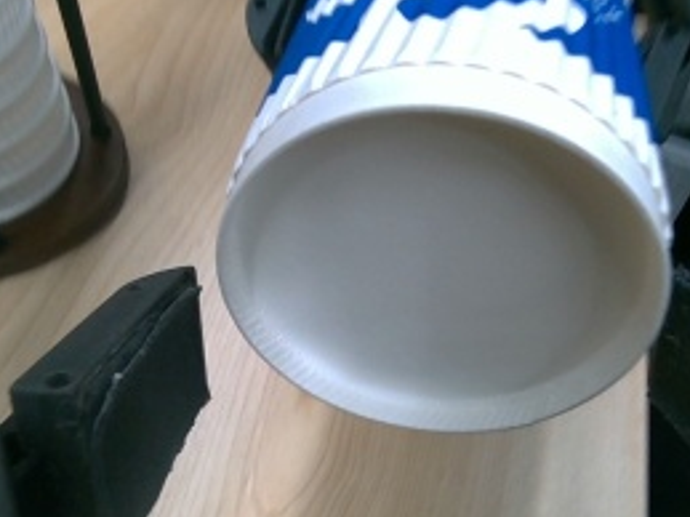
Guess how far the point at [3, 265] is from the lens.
21.2 centimetres, roughly.

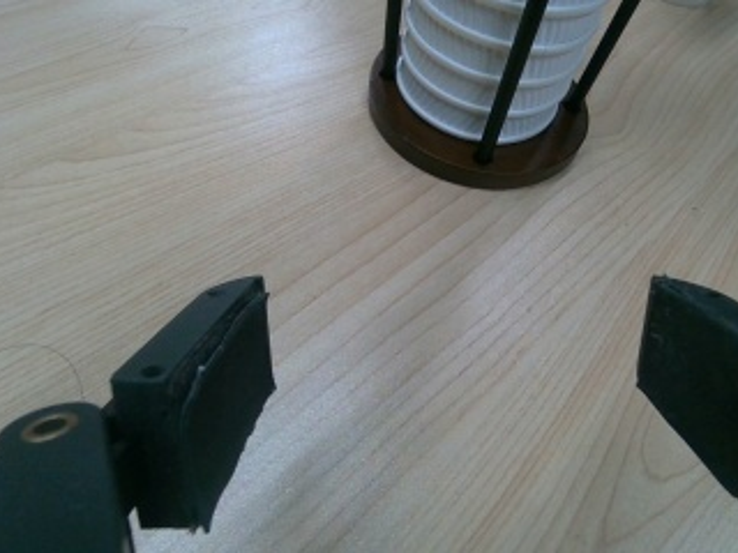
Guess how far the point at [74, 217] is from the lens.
19.2 centimetres, roughly.

